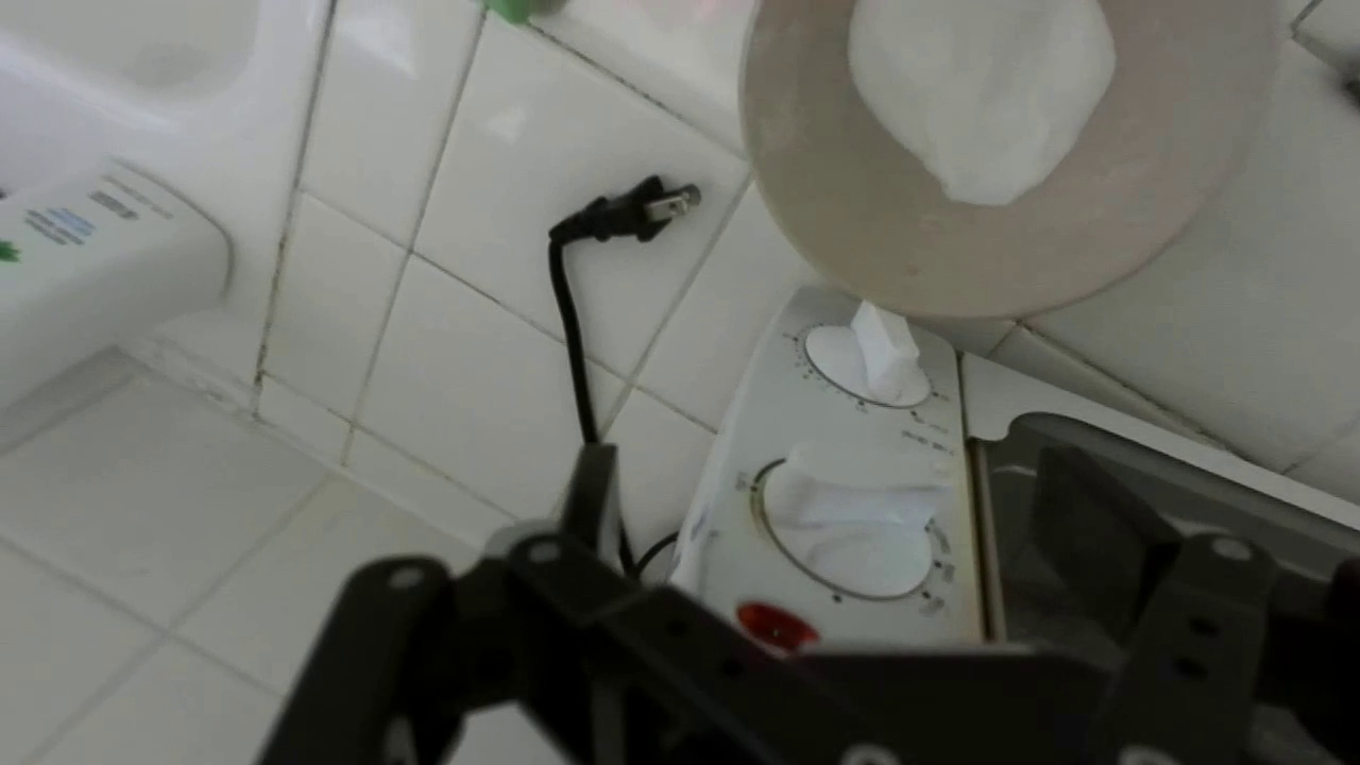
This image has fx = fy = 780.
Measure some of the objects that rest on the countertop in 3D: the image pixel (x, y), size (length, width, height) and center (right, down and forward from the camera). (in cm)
black power plug: [644, 211]; [5.9, 1.8, 2.3]; [-2.2, -6.4, 29.1] cm

